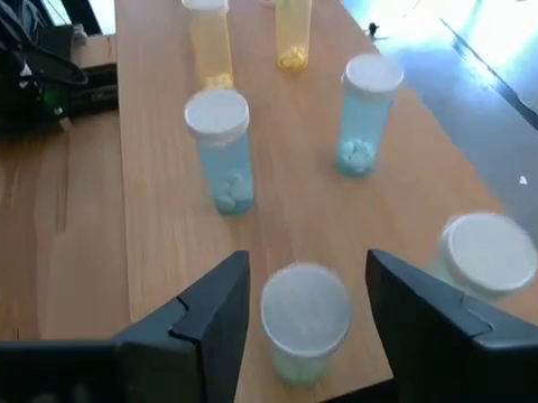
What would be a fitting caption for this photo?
Black gripper fingers reach toward translucent, white-lidded containers on a wooden table.

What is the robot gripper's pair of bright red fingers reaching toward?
The fingers are black, not red; they're reaching toward a white-lidded container.

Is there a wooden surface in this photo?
Yes, there is a light brown wooden surface.

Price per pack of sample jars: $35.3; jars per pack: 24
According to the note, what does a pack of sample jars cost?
$35.3

